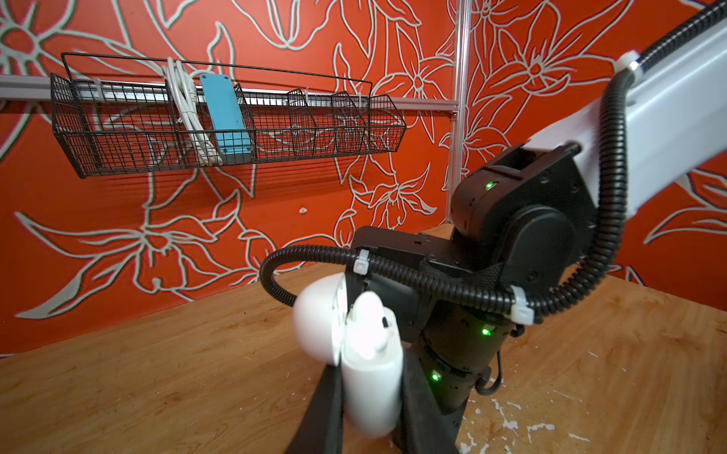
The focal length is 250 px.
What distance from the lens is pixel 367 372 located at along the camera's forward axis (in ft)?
0.24

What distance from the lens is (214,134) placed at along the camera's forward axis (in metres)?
0.42

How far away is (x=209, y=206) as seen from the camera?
0.56 metres

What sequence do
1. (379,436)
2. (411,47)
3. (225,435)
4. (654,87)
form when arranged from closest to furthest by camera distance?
(379,436)
(654,87)
(225,435)
(411,47)

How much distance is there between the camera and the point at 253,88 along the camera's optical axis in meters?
0.55

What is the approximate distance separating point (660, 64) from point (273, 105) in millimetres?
584

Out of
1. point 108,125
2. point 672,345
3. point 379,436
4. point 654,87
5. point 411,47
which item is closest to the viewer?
point 379,436

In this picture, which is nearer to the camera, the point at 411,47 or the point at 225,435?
the point at 225,435

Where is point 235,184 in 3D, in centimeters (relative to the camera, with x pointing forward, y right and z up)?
(58.0, -30.5, 7.3)

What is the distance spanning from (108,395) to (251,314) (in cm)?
20.1

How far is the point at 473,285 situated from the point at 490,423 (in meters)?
0.25

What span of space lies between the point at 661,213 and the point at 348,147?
2.365 ft

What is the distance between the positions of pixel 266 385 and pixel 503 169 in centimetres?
38.4

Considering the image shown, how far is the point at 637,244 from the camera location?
0.59 m

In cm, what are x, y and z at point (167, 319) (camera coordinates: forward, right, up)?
(49.3, -39.1, -18.3)

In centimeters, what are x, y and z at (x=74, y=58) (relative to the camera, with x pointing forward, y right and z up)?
(41.0, -47.6, 24.0)

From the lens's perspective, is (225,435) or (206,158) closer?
(225,435)

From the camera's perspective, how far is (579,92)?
0.62 meters

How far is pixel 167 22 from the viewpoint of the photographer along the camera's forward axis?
45.4 centimetres

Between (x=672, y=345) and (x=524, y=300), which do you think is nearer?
(x=524, y=300)

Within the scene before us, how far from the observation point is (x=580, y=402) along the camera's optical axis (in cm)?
31.2

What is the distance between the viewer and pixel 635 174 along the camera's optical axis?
135mm

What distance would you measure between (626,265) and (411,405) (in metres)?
0.82
